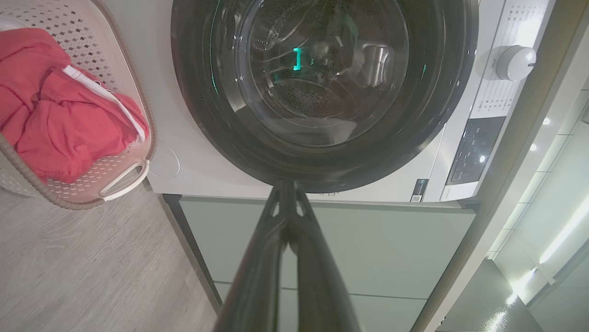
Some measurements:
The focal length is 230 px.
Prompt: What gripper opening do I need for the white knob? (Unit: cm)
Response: around 6.2 cm

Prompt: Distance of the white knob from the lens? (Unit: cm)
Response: around 35.8 cm

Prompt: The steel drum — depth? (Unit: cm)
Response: around 47.1 cm

